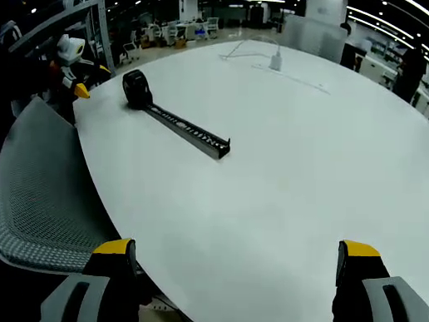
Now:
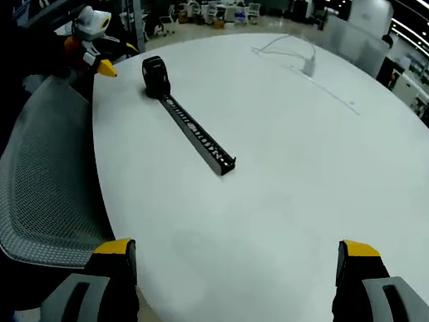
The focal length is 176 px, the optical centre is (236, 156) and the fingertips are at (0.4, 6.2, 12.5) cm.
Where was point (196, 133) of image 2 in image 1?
[187, 129]
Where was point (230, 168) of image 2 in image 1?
[226, 150]
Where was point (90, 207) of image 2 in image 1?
[87, 210]
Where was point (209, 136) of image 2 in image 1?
[200, 128]
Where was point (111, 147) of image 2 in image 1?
[103, 156]
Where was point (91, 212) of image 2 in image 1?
[89, 214]
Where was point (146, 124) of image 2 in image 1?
[134, 132]
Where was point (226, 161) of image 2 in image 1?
[221, 145]
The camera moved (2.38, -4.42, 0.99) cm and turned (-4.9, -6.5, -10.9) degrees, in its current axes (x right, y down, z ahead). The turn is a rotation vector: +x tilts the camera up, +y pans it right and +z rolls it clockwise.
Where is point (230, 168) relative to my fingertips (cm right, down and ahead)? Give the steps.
In image 1: (226, 150)
Lens distortion: small
Without the rotation = (226, 150) rotated by (4.9, 6.5, 10.9) degrees = (249, 135)
Parallax in y = 135 - 168 = -33 px
Pixels from centre = 135 - 156 = -21 px
Depth = (focal length * move down - pixels from centre * move ahead) / parallax = (176 * (-4.42) - (-21) * 0.99) / (-33) = (-777.92 - (-20.79)) / (-33) = -757.13 / (-33) = 22.9 cm
Right of the camera = (x - centre x) * depth / focal length = (230 - 236) * 22.9 / 176 = -0.8 cm
Down from the camera = (y - centre y) * depth / focal length = (168 - 156) * 22.9 / 176 = 1.6 cm
Offset = (right, down, depth) - fingertips = (-0.8, 1.6, 22.9) - (0.4, 6.2, 12.5) = (-1.2, -4.6, 10.4) cm
Between the fingers? no
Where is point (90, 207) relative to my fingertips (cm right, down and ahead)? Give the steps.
In image 1: (87, 210)
Lens distortion: too large to triangulate
Depth ~ 17.8 cm
Right of the camera ~ -20.8 cm
Down from the camera ~ 7.3 cm
Offset = (right, down, depth) - fingertips = (-20.8, 7.3, 17.8) - (0.4, 6.2, 12.5) = (-21.2, 1.1, 5.3) cm
Between the fingers? no
